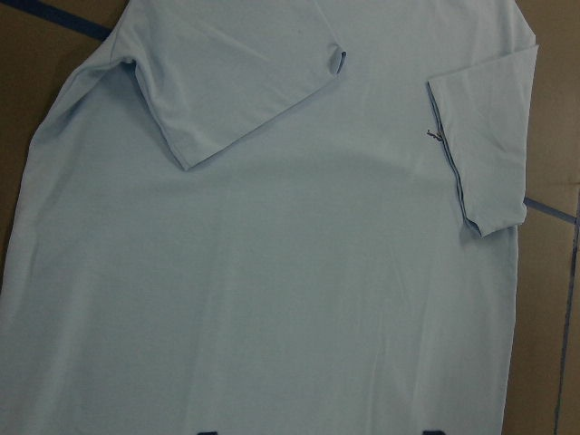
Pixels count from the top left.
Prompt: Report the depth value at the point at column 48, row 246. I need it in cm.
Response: Somewhere near 26.1 cm.

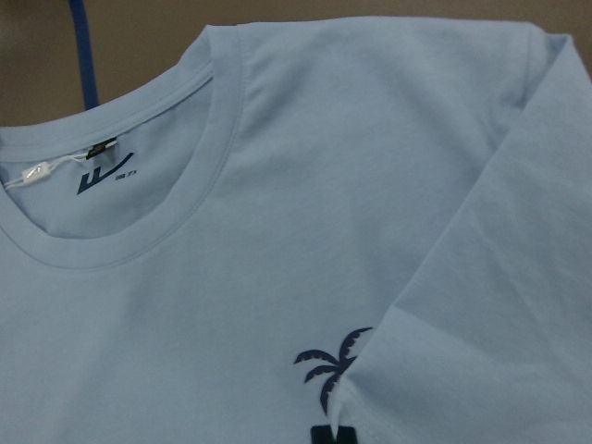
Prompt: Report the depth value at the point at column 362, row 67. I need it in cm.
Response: Somewhere near 22.2 cm.

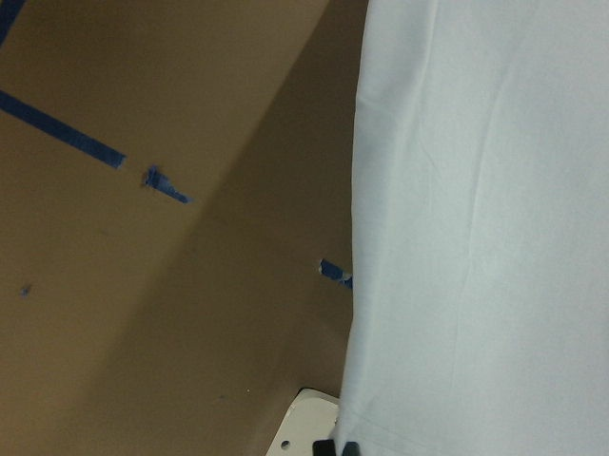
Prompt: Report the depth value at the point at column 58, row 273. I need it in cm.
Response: Somewhere near 27.7 cm.

